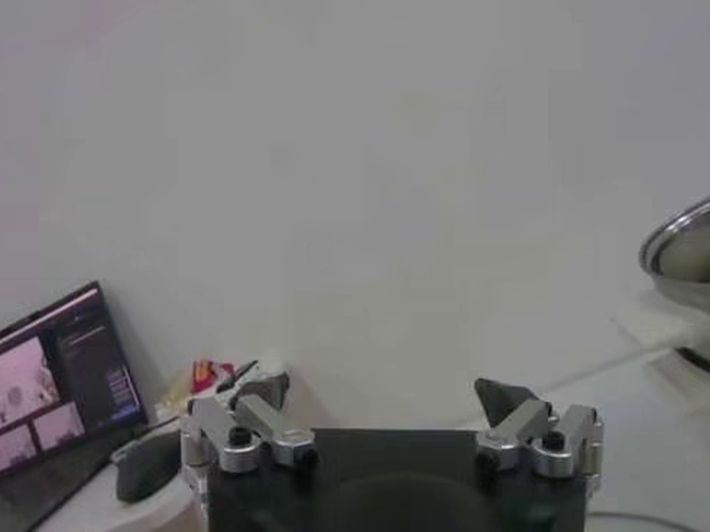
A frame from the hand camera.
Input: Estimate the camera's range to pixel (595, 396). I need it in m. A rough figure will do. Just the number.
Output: 0.62
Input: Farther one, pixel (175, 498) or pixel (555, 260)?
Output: pixel (555, 260)
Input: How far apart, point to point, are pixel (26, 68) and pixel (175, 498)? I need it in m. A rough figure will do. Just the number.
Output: 0.71
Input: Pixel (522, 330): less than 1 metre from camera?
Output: Yes
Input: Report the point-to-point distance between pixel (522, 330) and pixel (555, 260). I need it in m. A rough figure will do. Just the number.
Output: 0.11
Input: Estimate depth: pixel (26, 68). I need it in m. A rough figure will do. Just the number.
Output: 0.76
